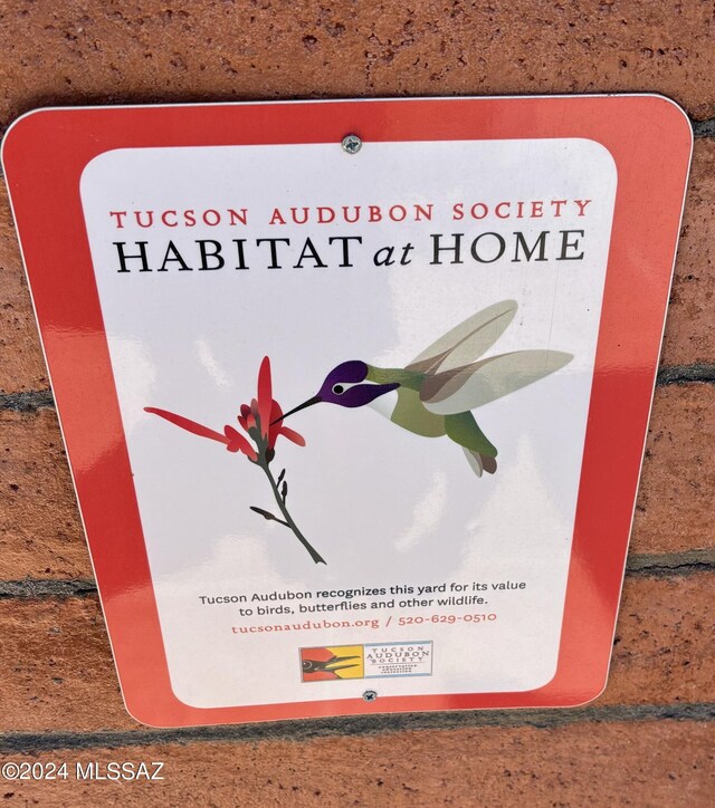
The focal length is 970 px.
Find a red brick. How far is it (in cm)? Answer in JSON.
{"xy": [678, 472], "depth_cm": 34.2}
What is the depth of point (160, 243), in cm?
29.9
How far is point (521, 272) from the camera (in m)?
0.306
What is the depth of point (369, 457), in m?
0.331
